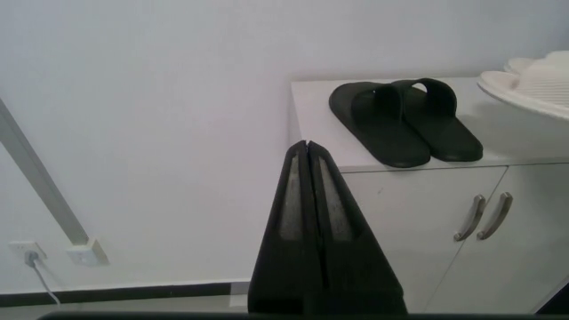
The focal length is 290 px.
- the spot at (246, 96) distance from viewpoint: 496 mm
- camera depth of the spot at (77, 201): 595 mm
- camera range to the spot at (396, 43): 470 mm
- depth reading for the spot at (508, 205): 337 mm
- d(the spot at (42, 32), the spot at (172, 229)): 432 mm
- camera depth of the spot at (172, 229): 664 mm
